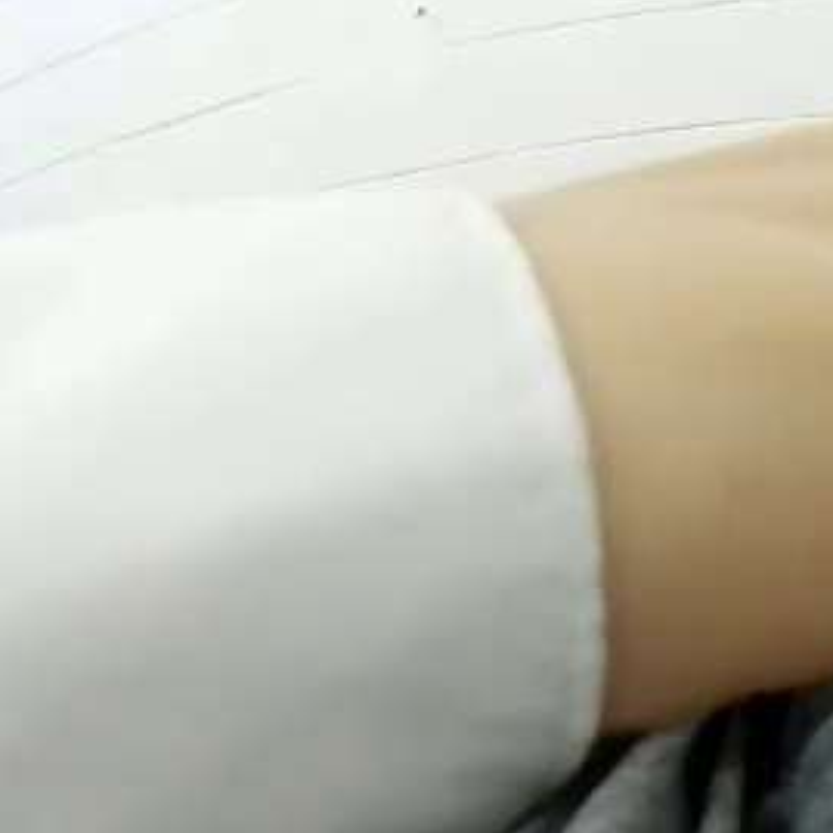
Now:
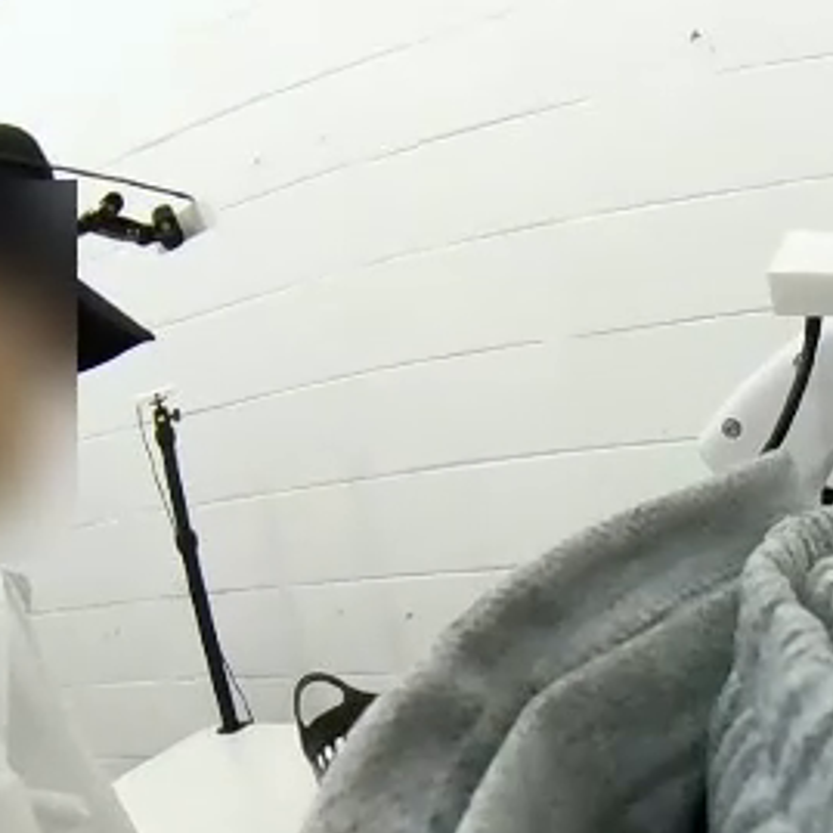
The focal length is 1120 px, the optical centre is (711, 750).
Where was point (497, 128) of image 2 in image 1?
[221, 111]
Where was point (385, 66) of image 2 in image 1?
[120, 53]
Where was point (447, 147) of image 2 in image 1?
[173, 132]
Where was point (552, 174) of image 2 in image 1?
[272, 155]
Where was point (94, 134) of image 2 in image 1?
out of view
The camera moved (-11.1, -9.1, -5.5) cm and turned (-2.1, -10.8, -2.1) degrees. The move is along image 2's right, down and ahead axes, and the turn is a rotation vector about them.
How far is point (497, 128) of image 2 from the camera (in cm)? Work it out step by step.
In image 1: (221, 111)
Lens distortion: too large to triangulate
Depth by eye ≈ 158.7 cm
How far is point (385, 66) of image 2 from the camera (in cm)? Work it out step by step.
In image 1: (120, 53)
Lens distortion: too large to triangulate
Depth by eye ≈ 157.2 cm
